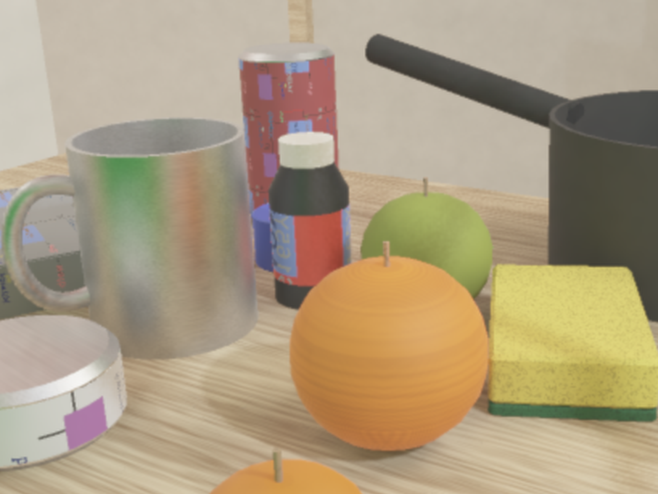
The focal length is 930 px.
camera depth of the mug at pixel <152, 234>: 45.2 cm
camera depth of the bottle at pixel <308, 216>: 50.5 cm
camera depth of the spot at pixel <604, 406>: 39.4 cm
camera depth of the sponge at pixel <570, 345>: 40.0 cm
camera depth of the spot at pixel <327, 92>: 63.8 cm
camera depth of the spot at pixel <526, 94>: 59.1 cm
